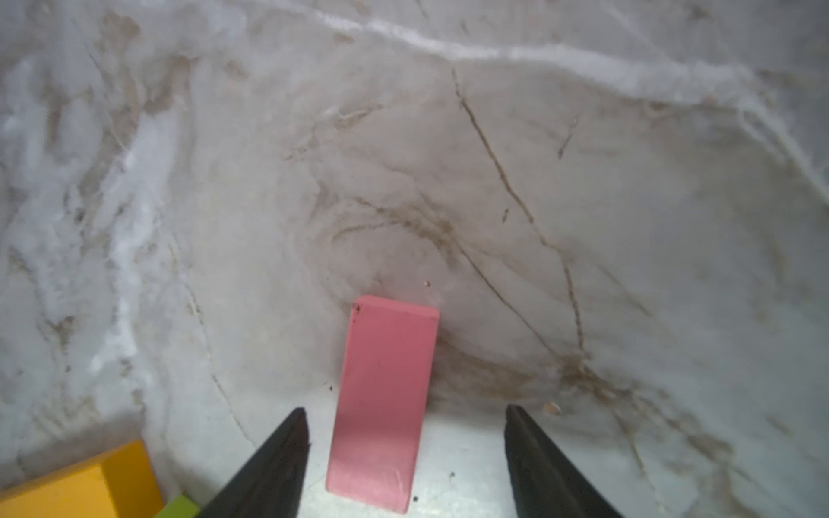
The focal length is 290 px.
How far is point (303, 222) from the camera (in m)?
0.111
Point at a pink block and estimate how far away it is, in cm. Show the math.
Location: (381, 403)
Edges: (338, 397), (424, 410)
Size in pixels = sqrt((424 - 338)^2 + (410 - 397)^2) = 87 px
Actual size ≈ 2.8 cm
Distance = focal length * actual size / size in pixels = 290 * 2.8 / 87 = 9.3 cm
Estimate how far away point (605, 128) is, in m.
0.098
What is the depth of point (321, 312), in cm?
11.1
